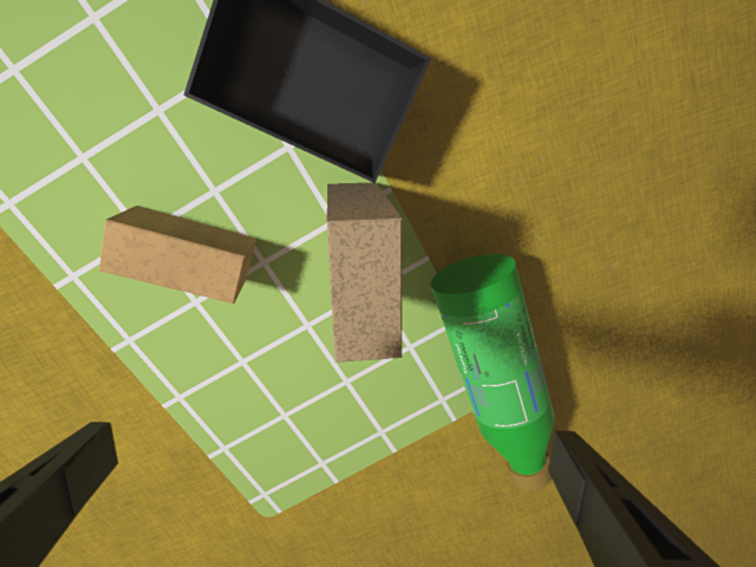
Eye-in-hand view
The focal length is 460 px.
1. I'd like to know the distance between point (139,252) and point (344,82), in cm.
14.3 cm
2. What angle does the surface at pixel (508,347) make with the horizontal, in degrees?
7 degrees
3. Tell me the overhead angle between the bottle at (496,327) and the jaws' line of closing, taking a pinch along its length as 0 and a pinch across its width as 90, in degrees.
70 degrees
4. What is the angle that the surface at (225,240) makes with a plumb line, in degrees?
0 degrees
